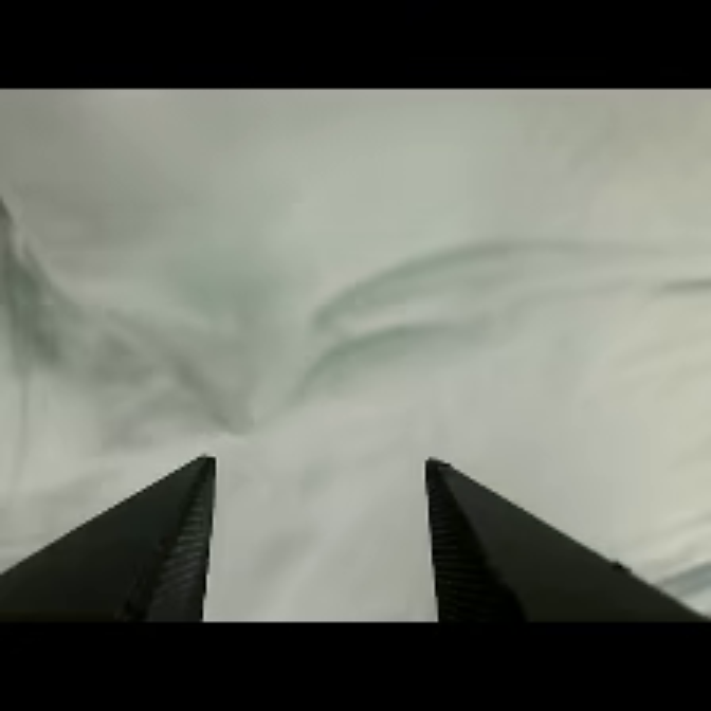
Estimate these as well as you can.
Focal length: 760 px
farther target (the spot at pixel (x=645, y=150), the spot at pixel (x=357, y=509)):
The spot at pixel (x=357, y=509).
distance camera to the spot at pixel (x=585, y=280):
0.240 m.
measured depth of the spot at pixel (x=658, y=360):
0.289 m.
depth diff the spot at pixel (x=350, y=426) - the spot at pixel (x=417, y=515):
-0.046 m.
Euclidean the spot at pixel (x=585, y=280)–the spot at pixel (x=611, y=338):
0.036 m.
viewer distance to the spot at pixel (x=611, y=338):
0.266 m.
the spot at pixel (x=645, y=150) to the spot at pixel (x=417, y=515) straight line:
0.147 m.
